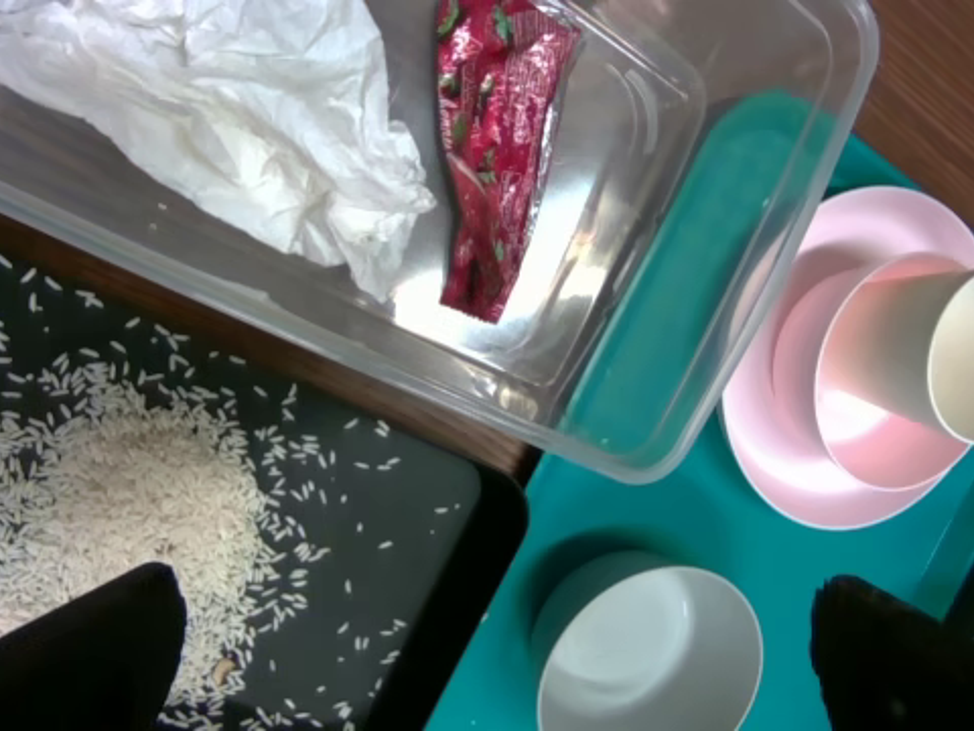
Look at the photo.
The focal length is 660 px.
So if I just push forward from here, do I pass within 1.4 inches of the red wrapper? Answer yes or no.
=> no
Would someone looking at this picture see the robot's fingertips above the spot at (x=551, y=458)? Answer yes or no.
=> No.
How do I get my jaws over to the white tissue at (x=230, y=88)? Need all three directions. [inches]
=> The white tissue at (x=230, y=88) is 3.8 inches left, 2.3 inches up and 7.2 inches forward.
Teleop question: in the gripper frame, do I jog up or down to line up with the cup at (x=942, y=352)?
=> For pointing at the cup at (x=942, y=352), the required vertical shift in the gripper's own frame is down.
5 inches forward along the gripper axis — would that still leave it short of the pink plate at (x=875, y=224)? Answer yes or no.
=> yes
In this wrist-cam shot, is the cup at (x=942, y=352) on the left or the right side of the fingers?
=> Right!
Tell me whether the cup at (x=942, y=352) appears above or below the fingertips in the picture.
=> The cup at (x=942, y=352) appears above the fingertips in the picture.
